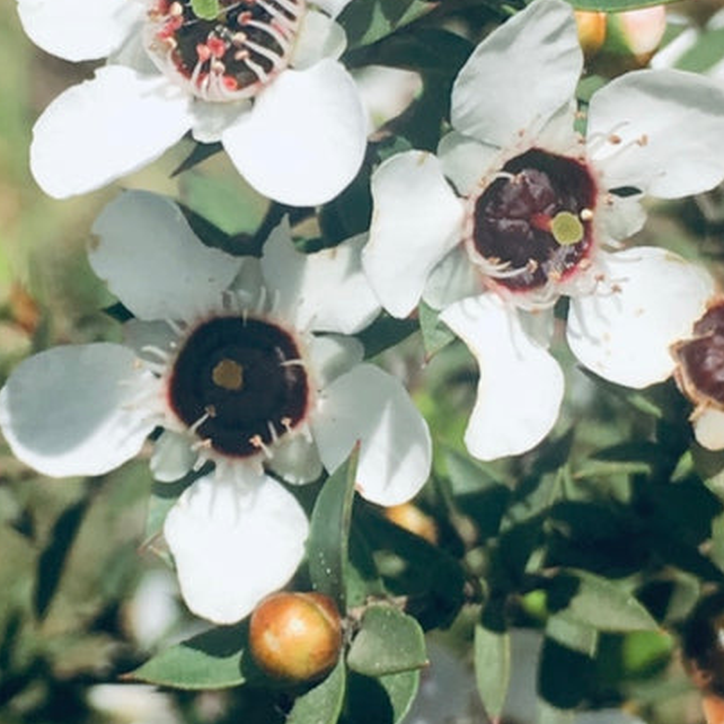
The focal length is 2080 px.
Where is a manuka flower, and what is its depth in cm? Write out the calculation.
Position in the image: (547, 218)
Opposite edges: (467, 444), (572, 13)
Span in the image = √((572 - 467)² + (444 - 13)²) = 444 px
Actual span ≈ 1.9 cm
Distance = focal length · actual span / span in the image = 2080 · 1.9 / 444 = 8.9 cm
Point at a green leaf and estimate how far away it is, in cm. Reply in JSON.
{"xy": [333, 532], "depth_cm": 8.7}
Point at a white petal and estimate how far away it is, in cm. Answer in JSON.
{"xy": [507, 378], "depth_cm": 9.0}
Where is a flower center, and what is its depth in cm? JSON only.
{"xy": [225, 18], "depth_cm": 9.5}
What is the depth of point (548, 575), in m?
0.101
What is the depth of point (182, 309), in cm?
9.5
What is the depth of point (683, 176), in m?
0.092
